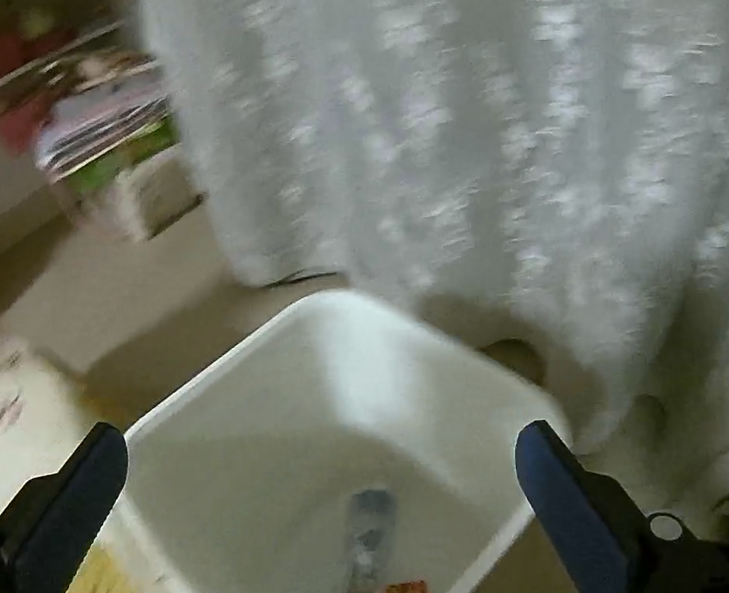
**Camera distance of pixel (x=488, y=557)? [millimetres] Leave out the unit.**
204

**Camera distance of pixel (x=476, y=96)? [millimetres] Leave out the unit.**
370

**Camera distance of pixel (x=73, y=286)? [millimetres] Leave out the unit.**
892

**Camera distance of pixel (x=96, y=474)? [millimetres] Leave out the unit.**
85

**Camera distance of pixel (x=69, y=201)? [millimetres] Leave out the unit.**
1166

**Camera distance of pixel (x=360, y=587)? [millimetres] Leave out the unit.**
376

